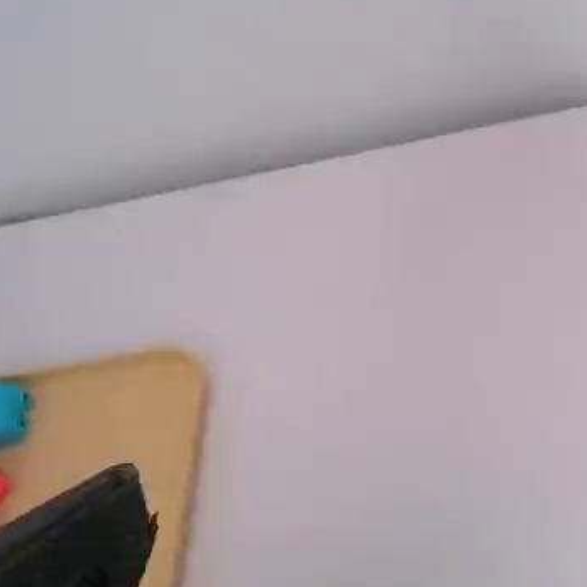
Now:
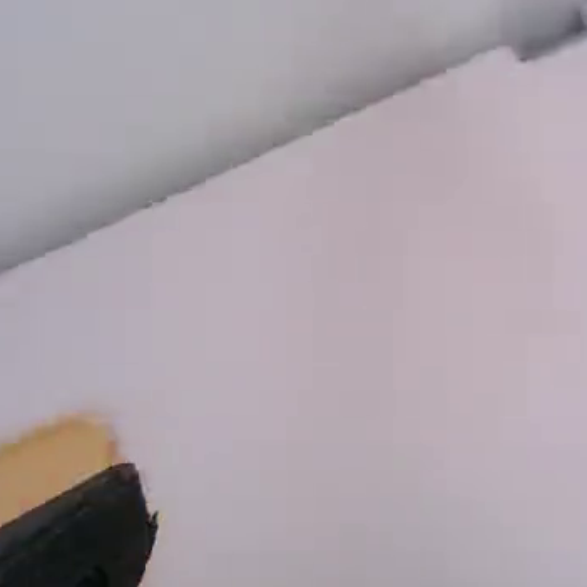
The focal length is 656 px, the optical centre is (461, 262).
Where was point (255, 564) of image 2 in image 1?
[320, 536]
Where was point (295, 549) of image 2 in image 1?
[361, 532]
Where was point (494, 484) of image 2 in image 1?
[569, 523]
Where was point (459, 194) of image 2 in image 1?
[586, 229]
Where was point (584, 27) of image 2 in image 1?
out of view
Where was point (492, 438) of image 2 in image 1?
[576, 478]
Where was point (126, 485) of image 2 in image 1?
on the gripper
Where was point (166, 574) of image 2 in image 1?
[235, 522]
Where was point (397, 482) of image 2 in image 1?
[473, 495]
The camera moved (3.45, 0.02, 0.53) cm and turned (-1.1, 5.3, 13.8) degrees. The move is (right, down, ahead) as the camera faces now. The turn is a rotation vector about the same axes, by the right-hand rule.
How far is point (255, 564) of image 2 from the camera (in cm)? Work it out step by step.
Same point in image 1: (320, 536)
Lens distortion: small
Without the rotation = (320, 536) rotated by (1.1, -5.3, -13.8) degrees = (327, 560)
Parallax in x = 327 - 255 = 72 px
Pixels from centre = 327 - 461 = -134 px
Depth = (focal length × move right - pixels from centre × move ahead) / parallax = (656 × 3.45 - (-134) × 0.53) / 72 = (2263.2 - (-71.02)) / 72 = 2334.22 / 72 = 32.4 cm
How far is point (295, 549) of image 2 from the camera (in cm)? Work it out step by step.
Same point in image 1: (361, 532)
Lens distortion: small
Without the rotation = (361, 532) rotated by (1.1, -5.3, -13.8) degrees = (366, 544)
Parallax in x = 366 - 295 = 71 px
Pixels from centre = 366 - 461 = -95 px
Depth = (focal length × move right - pixels from centre × move ahead) / parallax = (656 × 3.45 - (-95) × 0.53) / 71 = (2263.2 - (-50.35)) / 71 = 2313.55 / 71 = 32.6 cm
